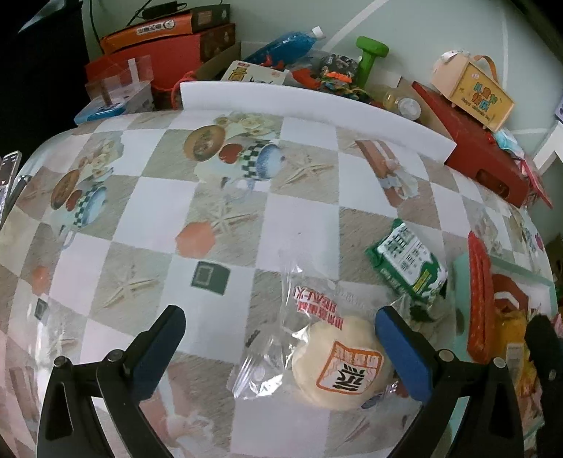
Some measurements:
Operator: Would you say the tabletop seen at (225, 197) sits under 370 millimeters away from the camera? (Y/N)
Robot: Y.
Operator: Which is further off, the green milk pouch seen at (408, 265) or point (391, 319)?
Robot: The green milk pouch seen at (408, 265).
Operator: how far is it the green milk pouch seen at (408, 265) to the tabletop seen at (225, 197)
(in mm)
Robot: 151 millimeters.
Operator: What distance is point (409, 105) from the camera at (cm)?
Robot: 29.2 centimeters.
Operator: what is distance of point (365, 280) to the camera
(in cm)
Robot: 16.0 centimeters.
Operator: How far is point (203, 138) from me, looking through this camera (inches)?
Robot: 8.0 inches.
